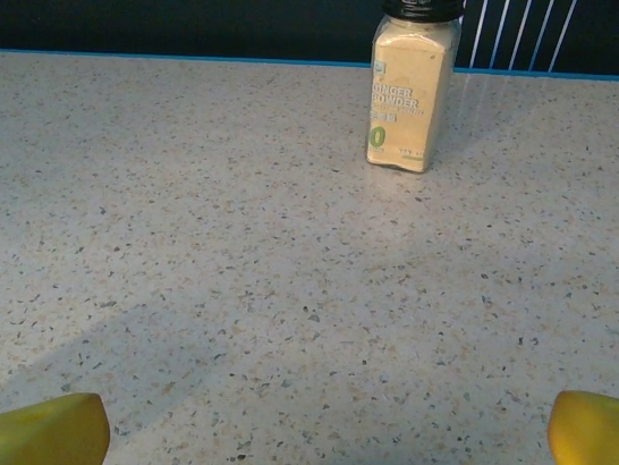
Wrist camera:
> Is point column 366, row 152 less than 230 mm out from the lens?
no
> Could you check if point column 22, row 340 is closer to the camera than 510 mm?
yes
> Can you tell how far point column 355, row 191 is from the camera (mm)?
about 279 mm
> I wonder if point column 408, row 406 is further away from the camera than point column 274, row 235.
no
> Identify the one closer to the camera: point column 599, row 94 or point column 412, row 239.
point column 412, row 239
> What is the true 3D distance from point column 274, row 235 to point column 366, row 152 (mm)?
about 91 mm
